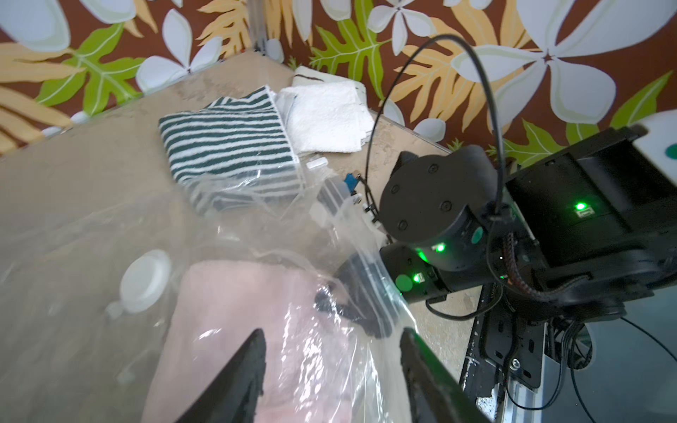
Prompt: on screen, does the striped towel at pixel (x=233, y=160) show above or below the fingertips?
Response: above

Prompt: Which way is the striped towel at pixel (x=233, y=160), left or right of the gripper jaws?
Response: left

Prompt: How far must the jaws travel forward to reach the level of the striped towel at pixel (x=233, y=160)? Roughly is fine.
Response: 31 cm

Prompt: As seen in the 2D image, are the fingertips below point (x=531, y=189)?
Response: yes

